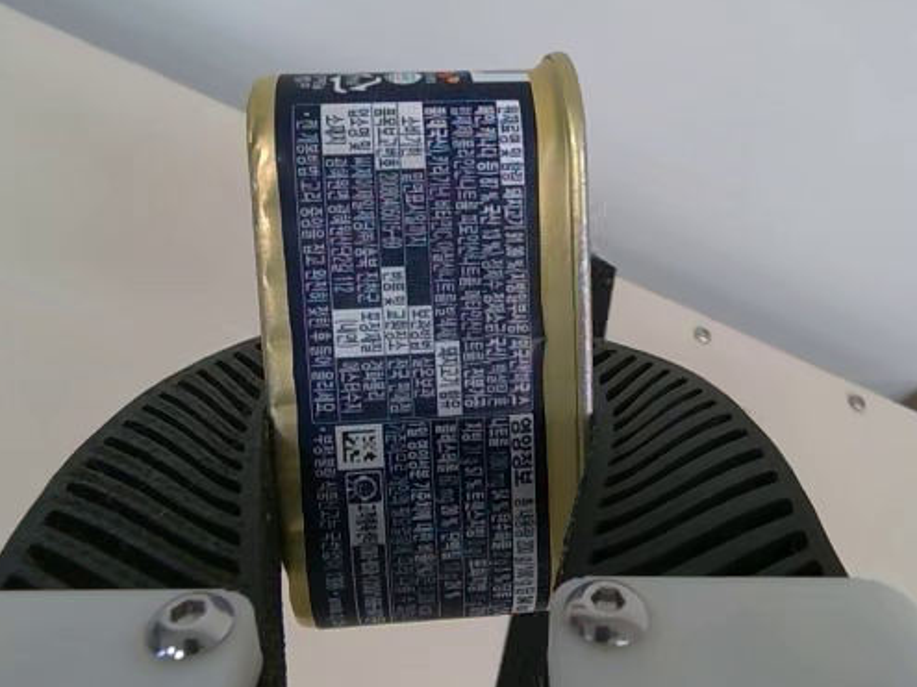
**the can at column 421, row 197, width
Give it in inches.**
1.8in.

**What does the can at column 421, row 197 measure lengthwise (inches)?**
3.0in.

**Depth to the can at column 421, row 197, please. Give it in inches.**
3.9in.

